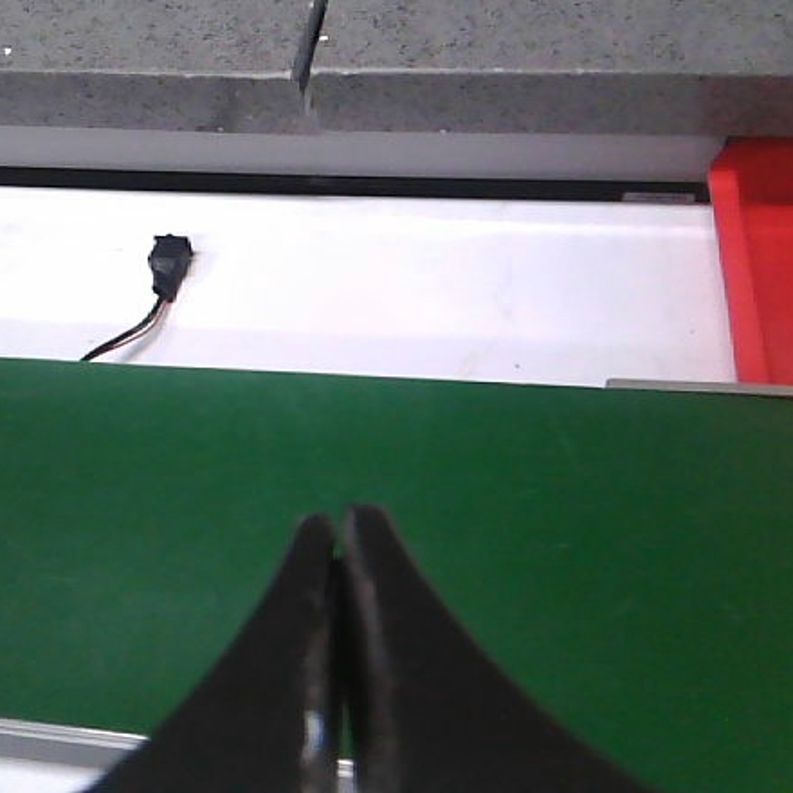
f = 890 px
sideways alignment to the small black plug: 9.8cm to the left
the small black plug forward offset from the fingertips along the approach axis: 39.4cm
